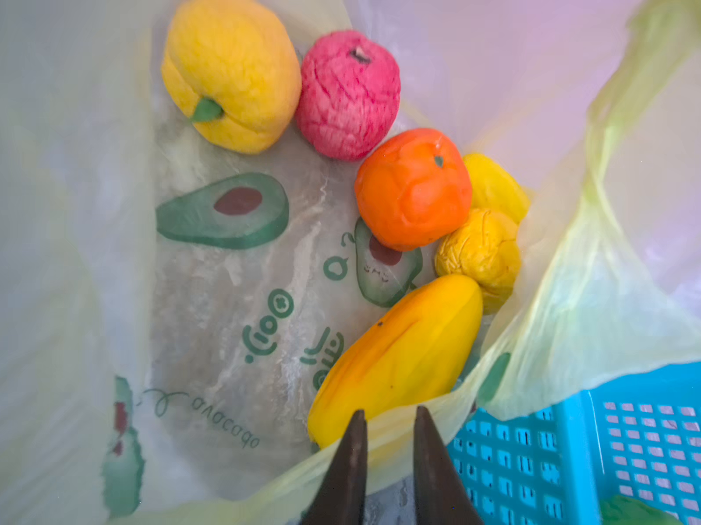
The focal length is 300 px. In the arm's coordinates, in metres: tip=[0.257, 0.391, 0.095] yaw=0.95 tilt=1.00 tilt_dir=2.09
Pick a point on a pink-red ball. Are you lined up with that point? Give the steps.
Pink-red ball: at (348, 93)
Going straight down, the gripper lands at: (323, 414)
Offset right in the picture ~ -0.009 m (as if seen from straight overhead; perspective puts the point's pixel right of the landing spot)
Offset up in the picture ~ 0.157 m
Picture right, in the arm's axes = (cos(yaw), sin(yaw)) = (cos(0.95), sin(0.95)) = (0.582, 0.813)
Picture up, in the arm's axes = (-sin(yaw), cos(yaw)) = (-0.813, 0.582)
Move = offset right * picture right + offset up * picture up = -0.009 * (0.582, 0.813) + 0.157 * (-0.813, 0.582) = (-0.133, 0.084) m
Goal = tip + move = (0.257, 0.391) + (-0.133, 0.084) = (0.124, 0.475) m
Distance to move = sqrt((-0.133)**2 + 0.084**2) = 0.157 m
Lined up (within 0.02 m)? 0.157 >= 0.02, so no
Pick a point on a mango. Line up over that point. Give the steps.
Mango: at (398, 359)
Going straight down, the gripper lands at: (323, 414)
Offset right in the picture ~ 0.027 m
Offset up in the picture ~ 0.022 m
Picture right, in the arm's axes = (cos(yaw), sin(yaw)) = (cos(0.95), sin(0.95)) = (0.582, 0.813)
Picture up, in the arm's axes = (-sin(yaw), cos(yaw)) = (-0.813, 0.582)
Move = offset right * picture right + offset up * picture up = 0.027 * (0.582, 0.813) + 0.022 * (-0.813, 0.582) = (-0.002, 0.035) m
Goal = tip + move = (0.257, 0.391) + (-0.002, 0.035) = (0.255, 0.426) m
Distance to move = sqrt((-0.002)**2 + 0.035**2) = 0.035 m
Already lined up (within 0.02 m)? 0.035 >= 0.02, so no
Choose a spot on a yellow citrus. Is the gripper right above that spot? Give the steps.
Yellow citrus: at (477, 259)
Going straight down, the gripper lands at: (323, 414)
Offset right in the picture ~ 0.089 m
Offset up in the picture ~ 0.082 m
Picture right, in the arm's axes = (cos(yaw), sin(yaw)) = (cos(0.95), sin(0.95)) = (0.582, 0.813)
Picture up, in the arm's axes = (-sin(yaw), cos(yaw)) = (-0.813, 0.582)
Move = offset right * picture right + offset up * picture up = 0.089 * (0.582, 0.813) + 0.082 * (-0.813, 0.582) = (-0.015, 0.120) m
Goal = tip + move = (0.257, 0.391) + (-0.015, 0.120) = (0.242, 0.511) m
Distance to move = sqrt((-0.015)**2 + 0.120**2) = 0.121 m
Lined up (within 0.02 m)? 0.121 >= 0.02, so no
